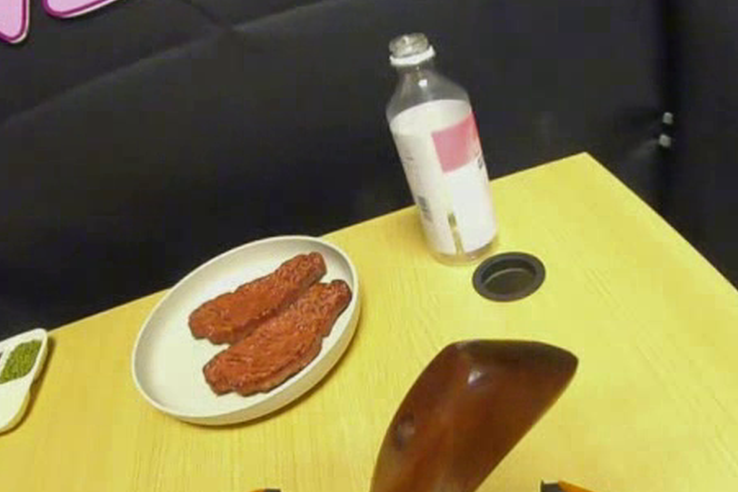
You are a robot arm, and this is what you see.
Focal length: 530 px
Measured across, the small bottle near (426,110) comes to 5.9 cm.
